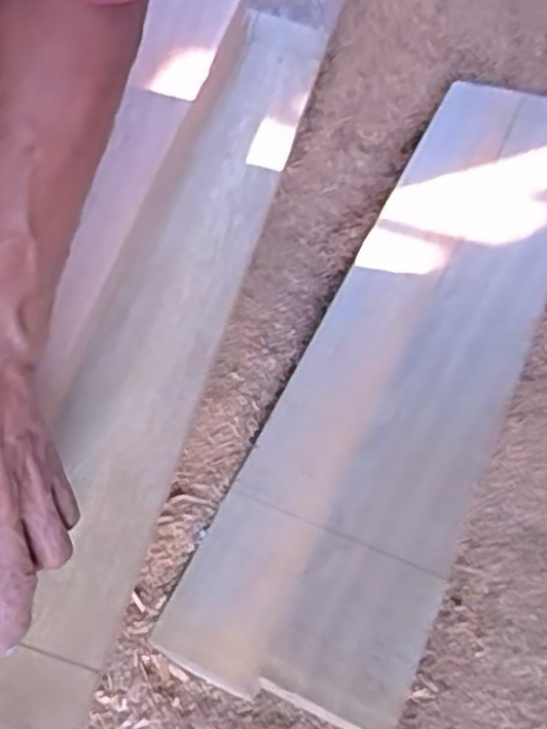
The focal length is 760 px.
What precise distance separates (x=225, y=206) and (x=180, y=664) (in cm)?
38.8

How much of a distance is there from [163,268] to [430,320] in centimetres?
31.3

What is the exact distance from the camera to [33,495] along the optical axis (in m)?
0.39

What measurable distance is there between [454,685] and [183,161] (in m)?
0.51

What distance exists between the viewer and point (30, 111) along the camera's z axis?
0.37 metres

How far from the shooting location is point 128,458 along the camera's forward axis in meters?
0.53

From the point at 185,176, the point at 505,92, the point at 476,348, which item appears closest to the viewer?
the point at 185,176

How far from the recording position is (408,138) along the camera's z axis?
1.08 meters

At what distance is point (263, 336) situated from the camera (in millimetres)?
821

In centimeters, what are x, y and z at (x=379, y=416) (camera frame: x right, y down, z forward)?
(10.1, 5.2, 75.2)

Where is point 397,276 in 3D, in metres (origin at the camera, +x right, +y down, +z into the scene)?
(0.132, -0.095, 0.852)

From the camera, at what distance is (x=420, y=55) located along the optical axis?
115.4cm

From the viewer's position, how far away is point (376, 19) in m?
1.12

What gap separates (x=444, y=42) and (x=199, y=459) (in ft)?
2.53

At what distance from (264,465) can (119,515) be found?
8.90 inches

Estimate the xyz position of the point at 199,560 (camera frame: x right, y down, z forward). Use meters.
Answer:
(-0.064, 0.170, 0.650)

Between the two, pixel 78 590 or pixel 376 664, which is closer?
pixel 78 590

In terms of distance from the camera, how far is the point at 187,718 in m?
0.60

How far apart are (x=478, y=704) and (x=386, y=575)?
128mm

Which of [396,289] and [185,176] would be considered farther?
[396,289]

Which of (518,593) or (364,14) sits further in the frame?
(364,14)

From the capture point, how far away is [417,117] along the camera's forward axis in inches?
43.01

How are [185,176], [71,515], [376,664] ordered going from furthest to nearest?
[185,176] → [376,664] → [71,515]
